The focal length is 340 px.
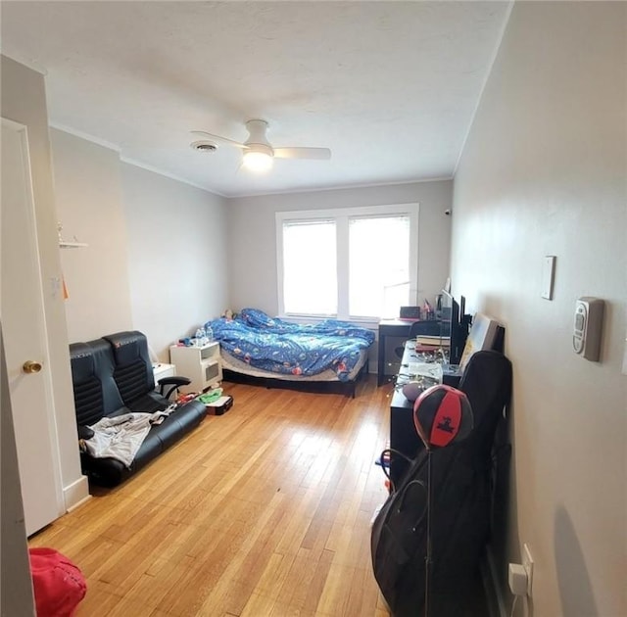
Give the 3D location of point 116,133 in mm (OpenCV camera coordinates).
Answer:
(-1559, -1381, 2670)

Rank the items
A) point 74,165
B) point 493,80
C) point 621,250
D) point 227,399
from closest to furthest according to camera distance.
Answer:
point 621,250, point 493,80, point 74,165, point 227,399

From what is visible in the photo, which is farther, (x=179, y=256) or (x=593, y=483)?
(x=179, y=256)

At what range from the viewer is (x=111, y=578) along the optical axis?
5.17 feet

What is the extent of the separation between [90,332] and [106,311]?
0.22 metres

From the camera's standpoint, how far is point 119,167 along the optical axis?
304 cm

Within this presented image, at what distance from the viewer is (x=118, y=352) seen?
284 centimetres

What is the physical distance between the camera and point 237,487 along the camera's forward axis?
224 centimetres

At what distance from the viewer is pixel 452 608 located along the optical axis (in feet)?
4.09

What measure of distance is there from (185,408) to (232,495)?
3.43ft

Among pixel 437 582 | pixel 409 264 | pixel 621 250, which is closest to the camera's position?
pixel 621 250

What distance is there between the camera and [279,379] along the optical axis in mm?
4004

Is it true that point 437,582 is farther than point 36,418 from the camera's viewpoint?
No

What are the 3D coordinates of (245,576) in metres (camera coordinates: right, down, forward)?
(-0.32, 1.26, 1.59)

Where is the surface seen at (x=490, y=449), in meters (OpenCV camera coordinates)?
(0.67, 0.53, 1.29)

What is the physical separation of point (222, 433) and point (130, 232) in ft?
7.03

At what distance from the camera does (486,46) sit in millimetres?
1601

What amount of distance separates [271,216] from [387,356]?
2.58 metres

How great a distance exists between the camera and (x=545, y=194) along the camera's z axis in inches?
37.6

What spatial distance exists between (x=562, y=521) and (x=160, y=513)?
6.73 ft

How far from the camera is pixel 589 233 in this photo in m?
0.70

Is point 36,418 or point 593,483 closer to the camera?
point 593,483

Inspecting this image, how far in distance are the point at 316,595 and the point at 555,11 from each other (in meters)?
2.23
